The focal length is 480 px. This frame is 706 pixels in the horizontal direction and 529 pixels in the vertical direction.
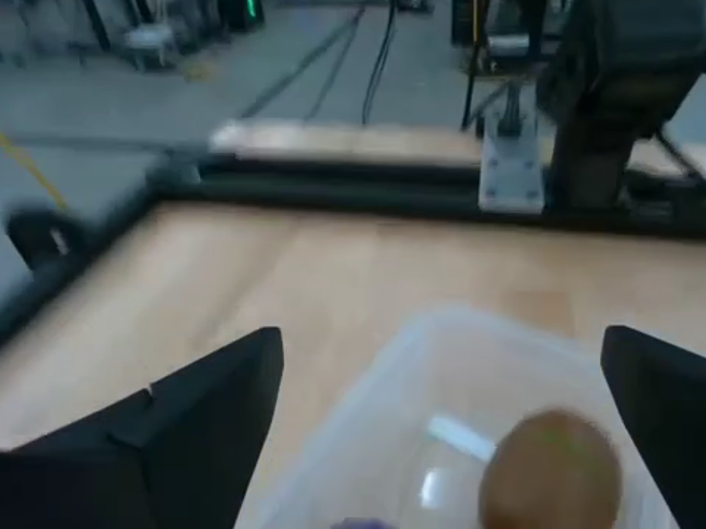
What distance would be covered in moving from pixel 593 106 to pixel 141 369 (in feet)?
1.076

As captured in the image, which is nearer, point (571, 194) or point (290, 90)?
point (571, 194)

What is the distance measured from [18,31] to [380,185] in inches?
199.83

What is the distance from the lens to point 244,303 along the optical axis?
33.7 cm

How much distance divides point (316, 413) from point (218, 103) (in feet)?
9.859

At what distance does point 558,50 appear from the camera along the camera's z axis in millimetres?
309

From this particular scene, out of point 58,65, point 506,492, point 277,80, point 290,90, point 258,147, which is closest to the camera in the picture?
point 506,492

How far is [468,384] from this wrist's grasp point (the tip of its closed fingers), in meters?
0.147

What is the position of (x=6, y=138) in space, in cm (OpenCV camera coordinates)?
(-190.1, -69.4, 283.3)

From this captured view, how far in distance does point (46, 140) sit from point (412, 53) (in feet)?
7.563

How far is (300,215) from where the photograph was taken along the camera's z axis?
422mm

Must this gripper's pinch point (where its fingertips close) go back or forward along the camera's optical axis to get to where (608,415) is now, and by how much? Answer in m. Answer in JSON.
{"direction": "forward", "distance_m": 0.093}

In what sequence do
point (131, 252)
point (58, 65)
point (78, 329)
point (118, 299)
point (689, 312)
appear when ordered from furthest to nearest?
point (58, 65) → point (131, 252) → point (118, 299) → point (78, 329) → point (689, 312)

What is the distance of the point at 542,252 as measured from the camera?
346 mm

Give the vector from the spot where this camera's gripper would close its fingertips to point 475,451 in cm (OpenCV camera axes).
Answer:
(3.9, 7.2, 12.0)

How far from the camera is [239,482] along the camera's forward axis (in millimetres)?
87

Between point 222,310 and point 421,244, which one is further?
point 421,244

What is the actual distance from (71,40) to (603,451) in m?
4.751

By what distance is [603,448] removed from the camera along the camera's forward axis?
0.175m

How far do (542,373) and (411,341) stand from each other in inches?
2.50

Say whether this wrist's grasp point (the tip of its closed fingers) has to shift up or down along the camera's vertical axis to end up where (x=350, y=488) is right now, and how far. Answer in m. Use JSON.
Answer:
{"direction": "down", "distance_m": 0.073}

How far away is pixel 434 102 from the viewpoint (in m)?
2.560

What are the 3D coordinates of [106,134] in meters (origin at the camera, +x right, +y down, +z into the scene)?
(-1.329, -0.708, 2.735)

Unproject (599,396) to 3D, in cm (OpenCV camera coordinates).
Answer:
(11.0, 5.9, 20.0)

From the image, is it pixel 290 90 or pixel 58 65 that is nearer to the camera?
pixel 290 90

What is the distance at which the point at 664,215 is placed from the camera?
1.096ft

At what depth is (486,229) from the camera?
0.376 m
